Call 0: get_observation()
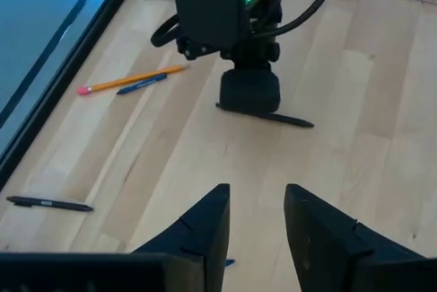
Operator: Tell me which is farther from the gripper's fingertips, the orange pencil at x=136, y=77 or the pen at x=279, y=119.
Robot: orange pencil
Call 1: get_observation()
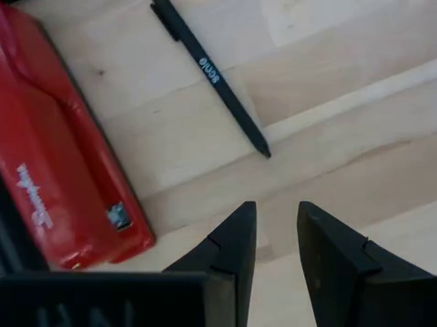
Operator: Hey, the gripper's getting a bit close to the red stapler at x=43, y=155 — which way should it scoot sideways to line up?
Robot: left
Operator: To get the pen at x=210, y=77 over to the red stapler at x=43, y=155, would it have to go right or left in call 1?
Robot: left
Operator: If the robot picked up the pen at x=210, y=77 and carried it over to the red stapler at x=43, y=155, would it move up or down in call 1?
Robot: down
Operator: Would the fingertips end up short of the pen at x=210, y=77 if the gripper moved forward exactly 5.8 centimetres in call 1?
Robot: Yes
